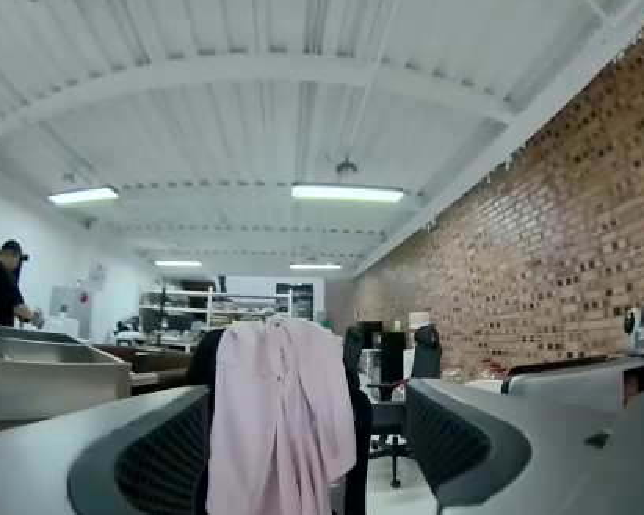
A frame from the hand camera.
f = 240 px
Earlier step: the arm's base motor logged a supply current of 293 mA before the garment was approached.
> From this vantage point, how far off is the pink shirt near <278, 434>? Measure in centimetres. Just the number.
37
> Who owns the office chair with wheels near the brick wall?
The photo can't show that.
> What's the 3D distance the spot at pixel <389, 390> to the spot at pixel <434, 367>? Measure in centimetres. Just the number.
76
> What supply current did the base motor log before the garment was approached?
The base motor logged a supply current of 293 mA.
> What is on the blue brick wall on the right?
The brick wall is brown, not blue.
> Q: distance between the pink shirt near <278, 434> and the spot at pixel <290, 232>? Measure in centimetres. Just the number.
432
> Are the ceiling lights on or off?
The ceiling lights are switched on.
